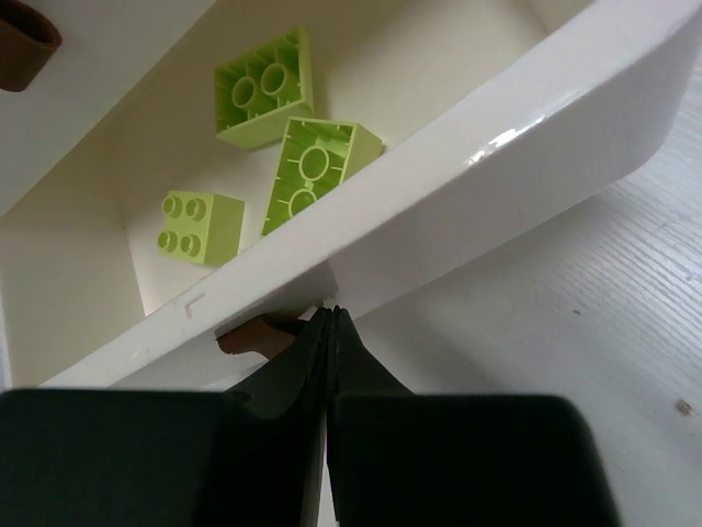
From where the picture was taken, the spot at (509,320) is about 22 cm away.
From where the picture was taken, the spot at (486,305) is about 23 cm away.
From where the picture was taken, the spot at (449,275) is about 24 cm away.
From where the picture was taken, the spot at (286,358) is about 10 cm away.
